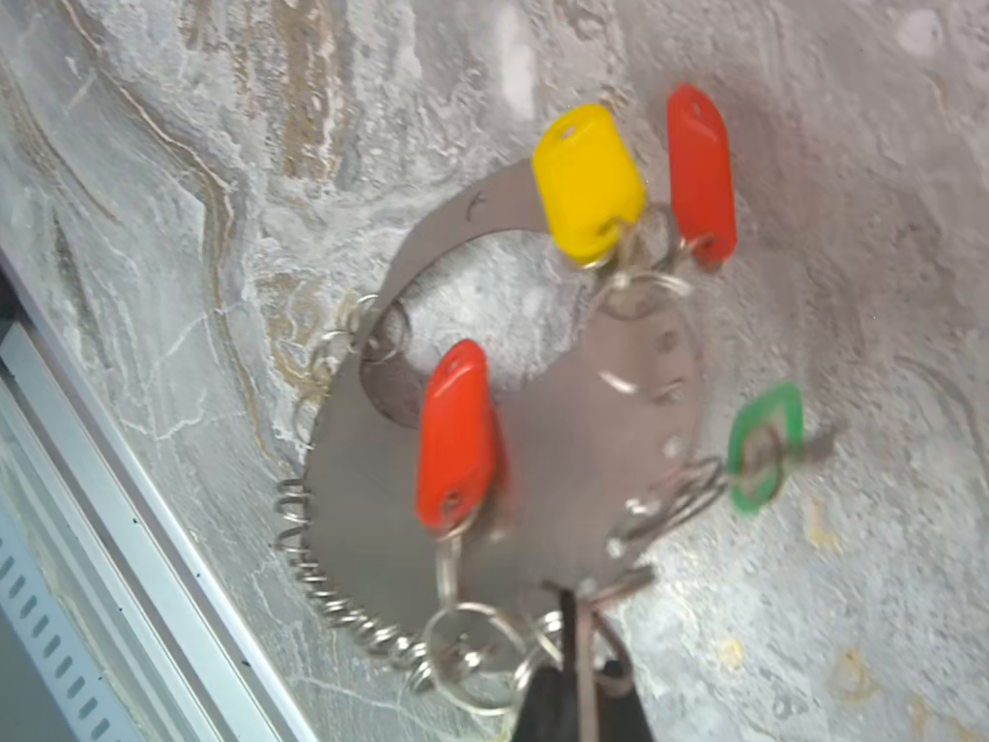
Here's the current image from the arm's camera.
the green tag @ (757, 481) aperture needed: 2.1 cm.
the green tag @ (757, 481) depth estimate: 18.8 cm.
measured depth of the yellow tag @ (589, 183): 14.0 cm.
